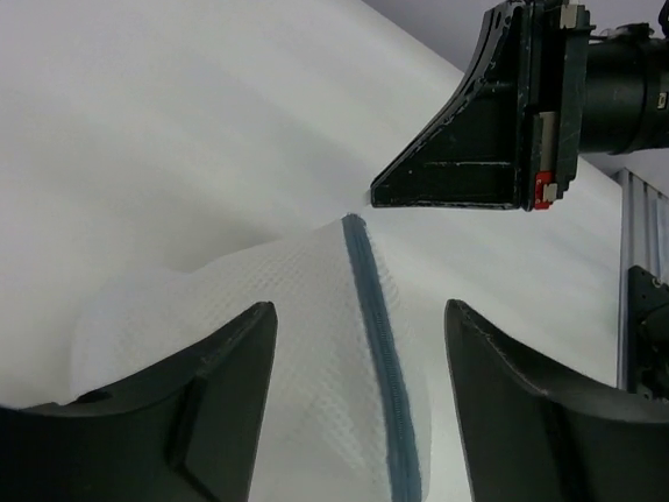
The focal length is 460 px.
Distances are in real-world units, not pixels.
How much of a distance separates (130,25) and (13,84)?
134 mm

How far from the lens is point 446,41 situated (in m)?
0.684

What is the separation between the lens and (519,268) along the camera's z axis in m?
0.498

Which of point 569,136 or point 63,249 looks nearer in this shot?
point 569,136

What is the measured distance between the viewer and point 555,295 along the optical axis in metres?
0.500

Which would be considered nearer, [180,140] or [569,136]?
[569,136]

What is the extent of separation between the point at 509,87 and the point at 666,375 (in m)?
0.440

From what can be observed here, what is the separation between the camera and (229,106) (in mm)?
455

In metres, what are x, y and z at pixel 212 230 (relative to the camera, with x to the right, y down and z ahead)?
(-0.101, -0.017, 0.381)

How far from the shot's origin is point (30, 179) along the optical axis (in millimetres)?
346

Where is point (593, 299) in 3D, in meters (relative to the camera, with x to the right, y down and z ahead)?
(0.307, 0.058, 0.521)

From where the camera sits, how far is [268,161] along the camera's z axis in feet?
1.442

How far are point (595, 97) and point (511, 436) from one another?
0.194 m

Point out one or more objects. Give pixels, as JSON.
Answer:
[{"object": "mesh", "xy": [279, 360]}]

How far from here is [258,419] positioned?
0.127m

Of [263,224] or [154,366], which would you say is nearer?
[154,366]

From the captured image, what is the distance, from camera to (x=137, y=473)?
6.2cm

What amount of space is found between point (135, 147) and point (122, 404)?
0.369 m
